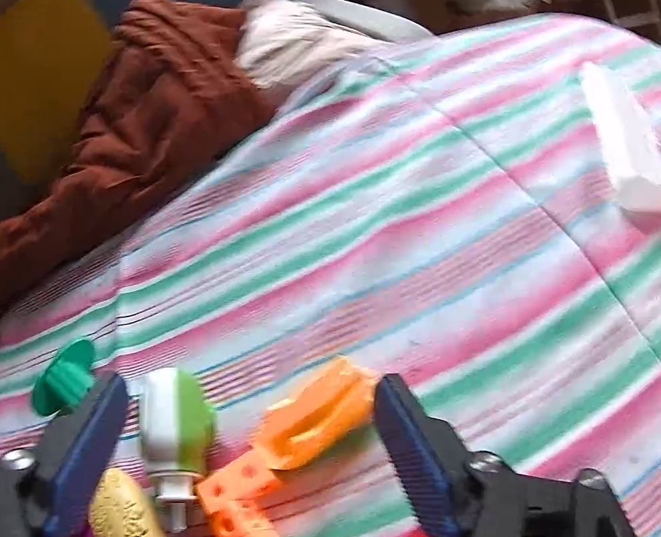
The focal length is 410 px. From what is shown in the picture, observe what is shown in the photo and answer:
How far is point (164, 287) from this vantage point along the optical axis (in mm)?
311

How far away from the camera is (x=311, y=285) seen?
0.270m

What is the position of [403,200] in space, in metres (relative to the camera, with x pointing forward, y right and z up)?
(0.289, 0.053, 0.048)

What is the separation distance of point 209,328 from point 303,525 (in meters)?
0.150

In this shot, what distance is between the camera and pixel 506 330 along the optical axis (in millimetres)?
210

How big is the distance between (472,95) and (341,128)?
0.425 feet

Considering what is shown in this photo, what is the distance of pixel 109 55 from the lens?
47.3 centimetres

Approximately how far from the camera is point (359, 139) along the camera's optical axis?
1.140 feet

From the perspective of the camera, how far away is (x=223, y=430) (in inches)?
8.74

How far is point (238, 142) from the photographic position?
1.334ft

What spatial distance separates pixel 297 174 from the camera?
34.4cm

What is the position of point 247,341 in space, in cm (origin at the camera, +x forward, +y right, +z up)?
(25.8, -5.2, -4.7)

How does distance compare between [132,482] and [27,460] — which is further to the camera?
[132,482]

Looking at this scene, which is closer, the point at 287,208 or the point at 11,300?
the point at 287,208

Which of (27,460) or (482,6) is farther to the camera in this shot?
(482,6)

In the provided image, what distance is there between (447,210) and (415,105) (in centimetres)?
13.7

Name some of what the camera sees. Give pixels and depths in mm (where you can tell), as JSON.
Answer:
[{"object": "white tube", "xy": [628, 147]}, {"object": "orange blocks", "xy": [245, 514], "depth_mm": 171}]

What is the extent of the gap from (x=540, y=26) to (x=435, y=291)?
0.401 metres
